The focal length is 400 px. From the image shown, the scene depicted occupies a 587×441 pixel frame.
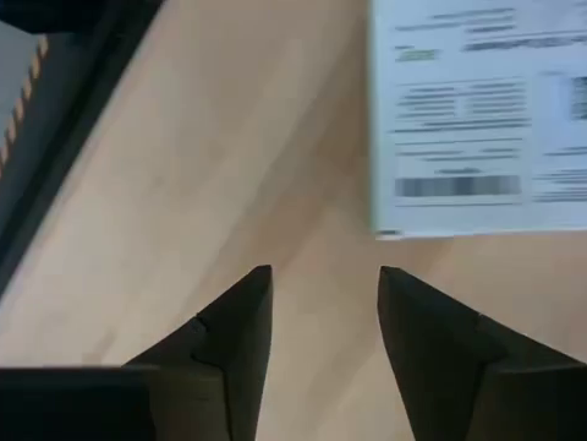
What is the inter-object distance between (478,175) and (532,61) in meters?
0.037

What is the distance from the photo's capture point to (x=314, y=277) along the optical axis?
146 mm

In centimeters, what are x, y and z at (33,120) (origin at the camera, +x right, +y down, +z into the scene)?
(-10.6, -4.1, 16.2)

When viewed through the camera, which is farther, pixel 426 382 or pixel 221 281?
pixel 221 281

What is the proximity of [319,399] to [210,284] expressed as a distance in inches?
2.35

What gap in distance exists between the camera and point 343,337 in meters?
0.146

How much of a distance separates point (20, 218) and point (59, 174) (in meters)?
0.027

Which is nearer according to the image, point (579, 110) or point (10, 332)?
point (579, 110)

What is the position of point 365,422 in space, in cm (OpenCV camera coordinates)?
(2.7, 7.5, 14.7)

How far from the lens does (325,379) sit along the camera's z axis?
0.486 feet

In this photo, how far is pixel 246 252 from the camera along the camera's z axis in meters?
0.150

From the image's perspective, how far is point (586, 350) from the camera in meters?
0.132

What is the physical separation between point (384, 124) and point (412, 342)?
6.9 centimetres

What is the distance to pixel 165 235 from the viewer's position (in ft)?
0.510

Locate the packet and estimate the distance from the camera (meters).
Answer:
[517, 116], 0.118 meters

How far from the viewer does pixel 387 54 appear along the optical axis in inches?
4.90

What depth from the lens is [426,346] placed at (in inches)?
3.10

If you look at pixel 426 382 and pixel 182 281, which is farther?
pixel 182 281
